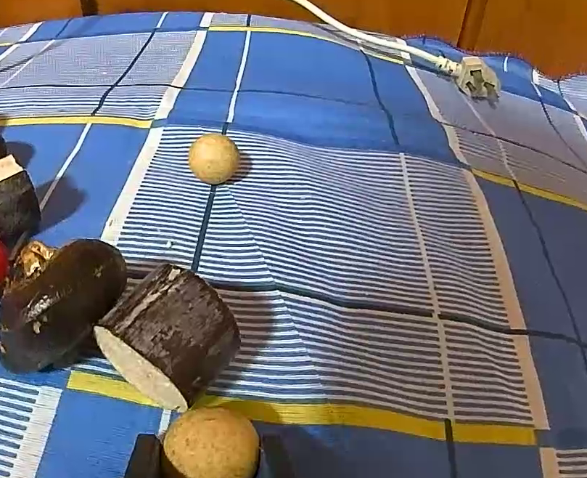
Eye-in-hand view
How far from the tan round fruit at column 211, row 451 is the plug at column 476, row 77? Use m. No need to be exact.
0.34 meters
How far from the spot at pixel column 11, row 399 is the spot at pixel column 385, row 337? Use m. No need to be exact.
0.13 meters
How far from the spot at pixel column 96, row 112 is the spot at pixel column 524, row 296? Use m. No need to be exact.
0.24 meters
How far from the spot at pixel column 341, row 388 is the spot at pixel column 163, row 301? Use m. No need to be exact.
0.06 meters
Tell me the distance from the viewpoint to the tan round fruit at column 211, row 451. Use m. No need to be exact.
0.10 meters
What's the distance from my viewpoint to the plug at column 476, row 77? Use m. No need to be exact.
0.32 meters
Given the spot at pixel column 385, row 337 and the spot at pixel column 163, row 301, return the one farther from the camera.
the spot at pixel column 385, row 337
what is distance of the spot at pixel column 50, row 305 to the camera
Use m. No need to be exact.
0.10 meters
